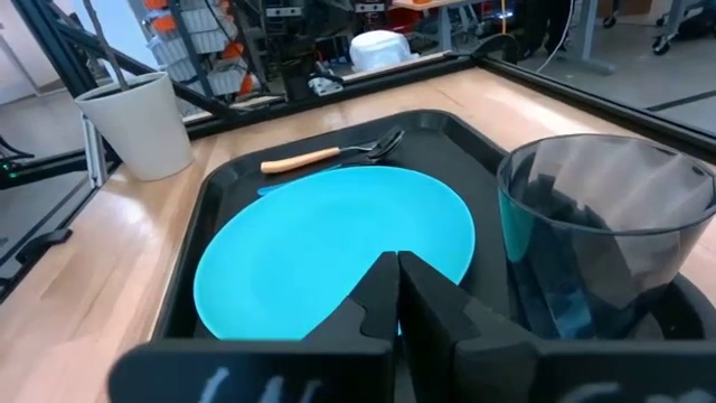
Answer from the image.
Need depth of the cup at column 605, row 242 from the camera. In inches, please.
5.5in
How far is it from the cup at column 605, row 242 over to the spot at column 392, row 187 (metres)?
0.194m
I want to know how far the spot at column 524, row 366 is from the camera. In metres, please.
0.038m
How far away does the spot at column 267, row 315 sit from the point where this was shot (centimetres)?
23.3cm
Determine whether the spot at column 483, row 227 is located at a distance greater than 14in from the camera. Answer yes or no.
no
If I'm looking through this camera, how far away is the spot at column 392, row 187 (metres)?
0.319m
